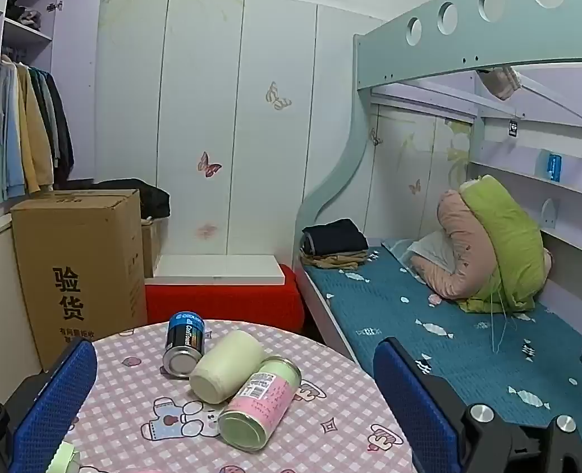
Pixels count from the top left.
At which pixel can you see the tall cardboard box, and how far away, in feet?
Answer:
x=84, y=272, 3.4 feet
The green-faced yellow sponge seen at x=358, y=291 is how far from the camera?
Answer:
not in frame
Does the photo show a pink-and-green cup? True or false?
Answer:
true
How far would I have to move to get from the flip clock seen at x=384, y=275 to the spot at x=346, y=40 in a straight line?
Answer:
not in view
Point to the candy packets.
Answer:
not in this picture
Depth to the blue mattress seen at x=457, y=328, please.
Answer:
roughly 4.1 feet
